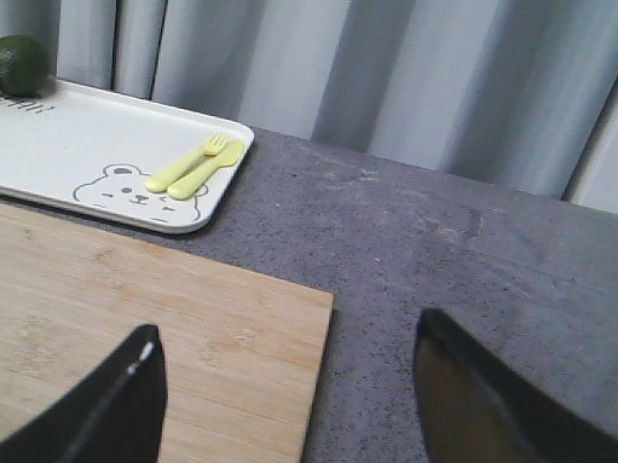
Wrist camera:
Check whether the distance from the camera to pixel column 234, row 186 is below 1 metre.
Yes.
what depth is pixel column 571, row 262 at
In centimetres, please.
Approximately 61.4 centimetres.
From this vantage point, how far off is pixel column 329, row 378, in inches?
Approximately 15.7 inches.
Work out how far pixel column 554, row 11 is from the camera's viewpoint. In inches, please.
Approximately 27.1 inches.
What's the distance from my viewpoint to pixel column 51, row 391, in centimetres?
Approximately 32.5 centimetres.
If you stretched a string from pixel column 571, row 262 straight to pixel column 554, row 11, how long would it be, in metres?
Approximately 0.293 metres.
